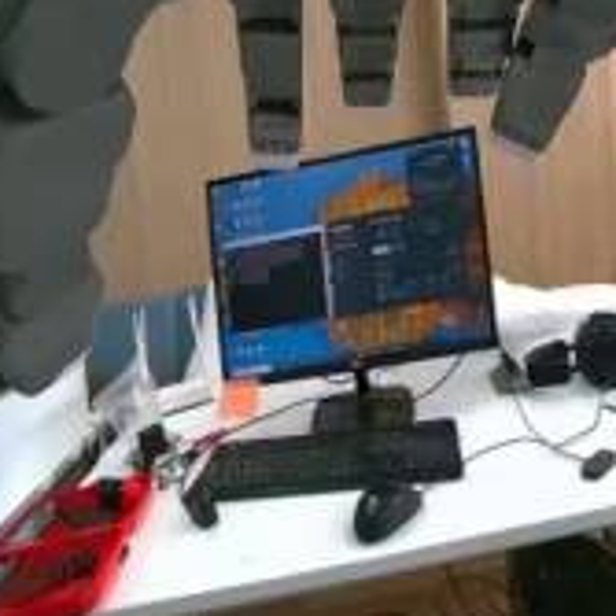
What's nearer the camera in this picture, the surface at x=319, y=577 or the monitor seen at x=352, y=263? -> surface at x=319, y=577
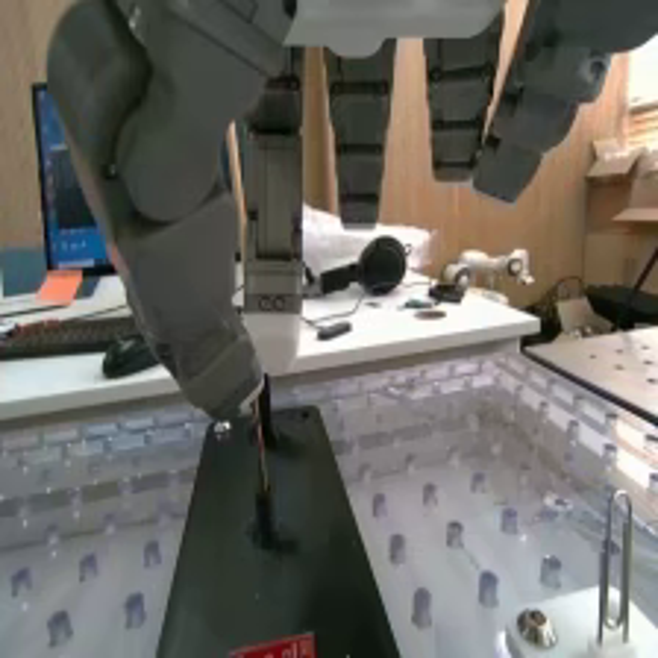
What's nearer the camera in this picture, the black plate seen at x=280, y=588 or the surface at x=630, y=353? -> black plate seen at x=280, y=588
